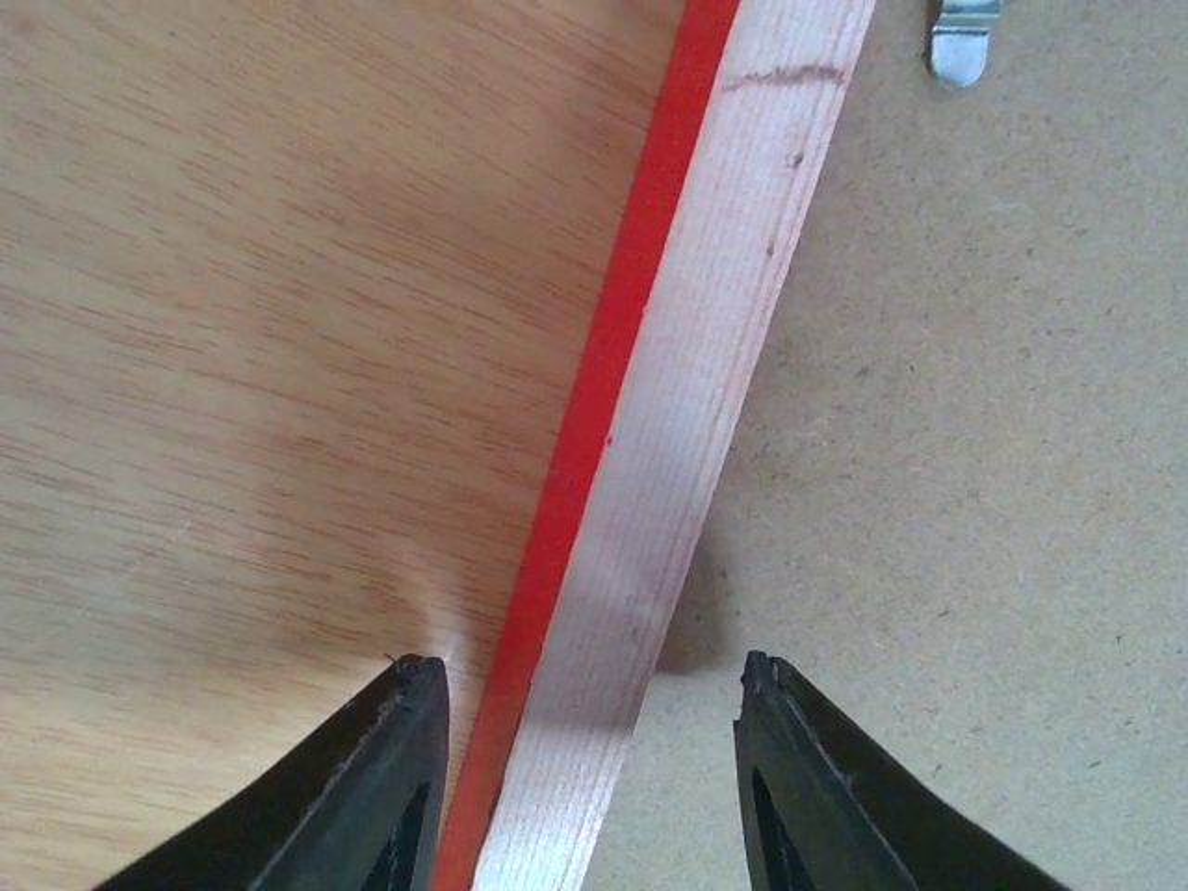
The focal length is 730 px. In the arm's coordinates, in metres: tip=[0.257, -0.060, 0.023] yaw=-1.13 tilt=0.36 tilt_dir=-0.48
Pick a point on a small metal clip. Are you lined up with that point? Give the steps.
Small metal clip: at (958, 56)
Spot straight below the gripper: (592, 697)
Gap right in the picture ≈ 0.056 m
Gap up in the picture ≈ 0.084 m
Picture right, in the arm's axes = (cos(yaw), sin(yaw)) = (cos(-1.13), sin(-1.13)) = (0.427, -0.904)
Picture up, in the arm's axes = (-sin(yaw), cos(yaw)) = (0.904, 0.427)
Move = gap right × picture right + gap up × picture up = 0.056 × (0.427, -0.904) + 0.084 × (0.904, 0.427) = (0.100, -0.015) m
New position = tip + move = (0.257, -0.060) + (0.100, -0.015) = (0.357, -0.075) m
Distance to move = √(0.100² + (-0.015)²) = 0.101 m
Lined up (within 0.02 m)? 0.101 ≥ 0.02, so no
